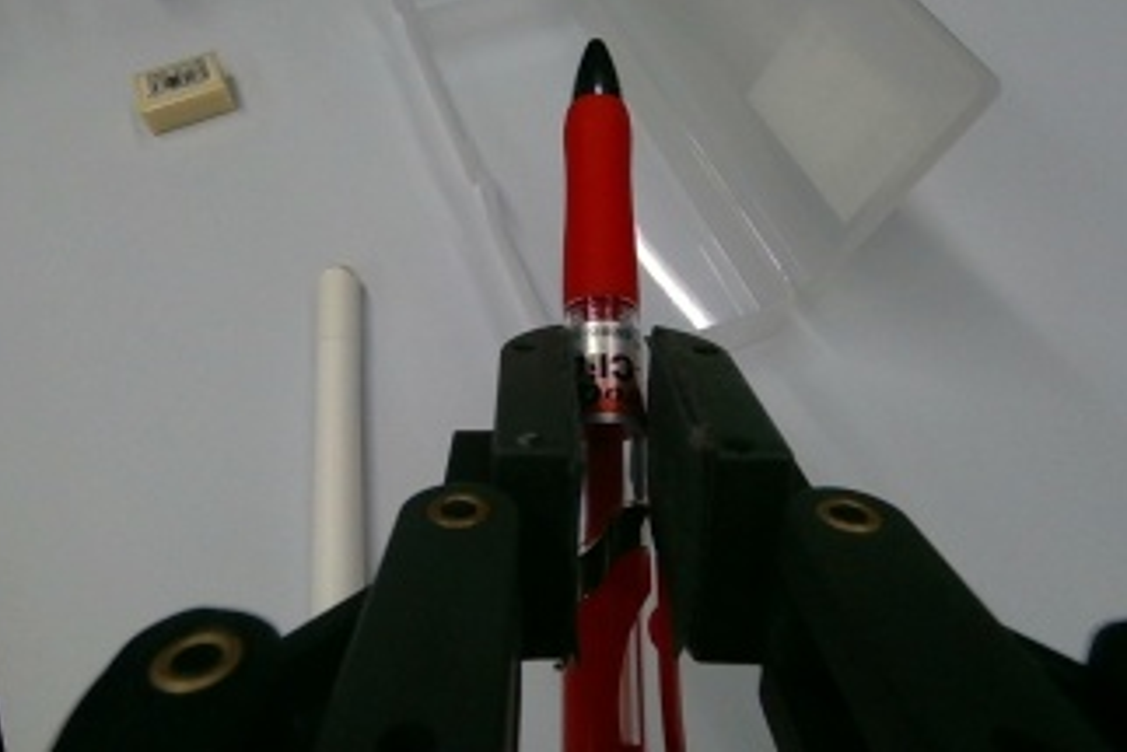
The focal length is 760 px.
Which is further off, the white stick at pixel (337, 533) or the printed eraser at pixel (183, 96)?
the printed eraser
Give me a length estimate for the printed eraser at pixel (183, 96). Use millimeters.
34 millimeters
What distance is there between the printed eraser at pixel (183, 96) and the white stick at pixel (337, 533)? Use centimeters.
18.2 centimeters
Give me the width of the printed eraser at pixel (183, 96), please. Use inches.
0.9 inches
